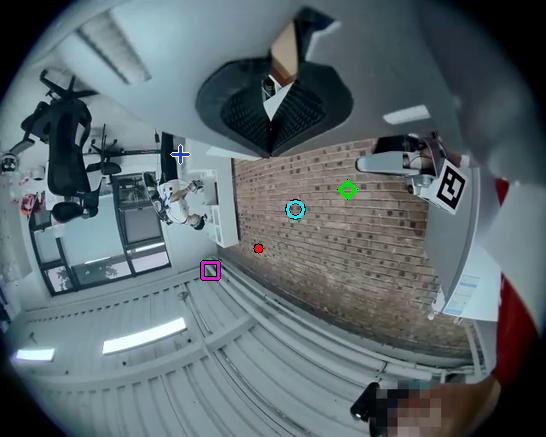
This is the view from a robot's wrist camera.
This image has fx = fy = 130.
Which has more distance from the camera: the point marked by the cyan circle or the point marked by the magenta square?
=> Between the point marked by the magenta square and the point marked by the cyan circle, the object deeper in the scene is the point marked by the magenta square.
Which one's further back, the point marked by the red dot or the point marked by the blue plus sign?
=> Comparing the point marked by the red dot with the point marked by the blue plus sign, the object at greater depth is the point marked by the blue plus sign.
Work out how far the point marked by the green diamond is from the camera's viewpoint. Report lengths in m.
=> Relative to the camera, the point marked by the green diamond sits at a depth of 0.84 m.
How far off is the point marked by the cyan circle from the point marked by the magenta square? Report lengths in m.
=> The direct distance between the point marked by the magenta square and the point marked by the cyan circle works out to 2.09 m.
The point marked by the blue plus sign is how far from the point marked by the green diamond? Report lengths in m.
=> The Euclidean distance from the point marked by the green diamond to the point marked by the blue plus sign measures 3.00 m.
